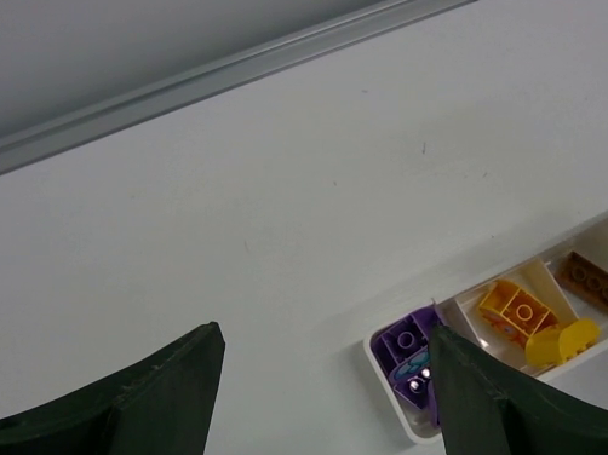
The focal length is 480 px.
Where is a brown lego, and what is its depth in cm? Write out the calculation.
Location: (578, 275)
Edges: (583, 300), (602, 269)
Apparent size = sqrt((602 - 583)^2 + (300 - 269)^2) = 36 px
Real size ≈ 3.4 cm
Distance from the camera = focal length * real size / apparent size = 480 * 3.4 / 36 = 45.3 cm
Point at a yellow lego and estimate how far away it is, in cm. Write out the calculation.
Location: (551, 346)
Edges: (556, 326), (567, 359)
Apparent size = sqrt((567 - 556)^2 + (359 - 326)^2) = 35 px
Real size ≈ 2.7 cm
Distance from the camera = focal length * real size / apparent size = 480 * 2.7 / 35 = 37.0 cm
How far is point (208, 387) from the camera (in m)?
0.137
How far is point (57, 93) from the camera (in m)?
0.488
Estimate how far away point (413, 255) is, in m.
0.458
